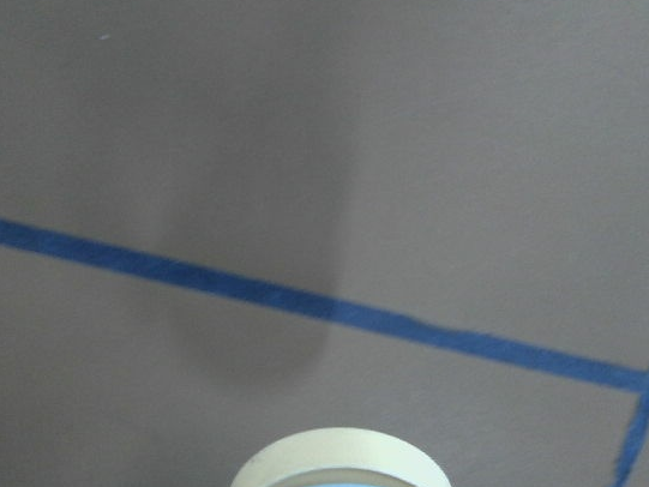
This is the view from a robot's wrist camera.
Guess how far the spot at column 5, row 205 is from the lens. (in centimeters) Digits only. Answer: 21.6
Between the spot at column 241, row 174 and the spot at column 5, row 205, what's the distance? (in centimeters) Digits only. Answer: 9.4
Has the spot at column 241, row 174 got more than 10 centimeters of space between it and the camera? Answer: yes
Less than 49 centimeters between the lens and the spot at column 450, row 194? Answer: yes
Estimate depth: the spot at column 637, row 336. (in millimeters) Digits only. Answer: 247
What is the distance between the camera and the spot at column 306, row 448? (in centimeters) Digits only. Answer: 14.7
